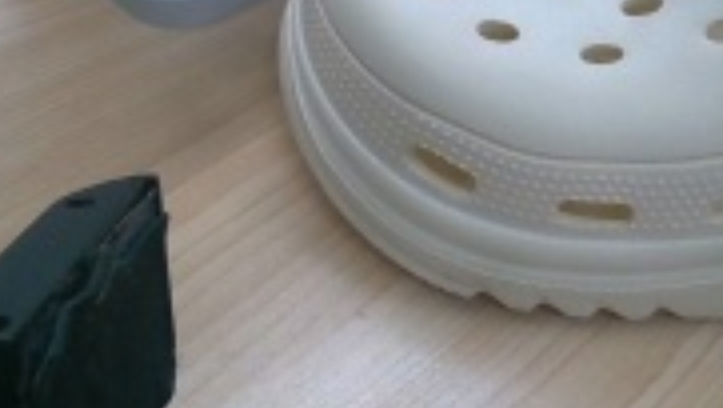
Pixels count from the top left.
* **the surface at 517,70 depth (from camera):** 7.7 inches.
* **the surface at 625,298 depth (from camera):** 8.5 inches.
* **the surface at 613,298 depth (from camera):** 8.5 inches.
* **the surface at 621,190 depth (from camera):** 7.7 inches.
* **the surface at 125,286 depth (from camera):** 3.7 inches.
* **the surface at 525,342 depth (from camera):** 8.7 inches.
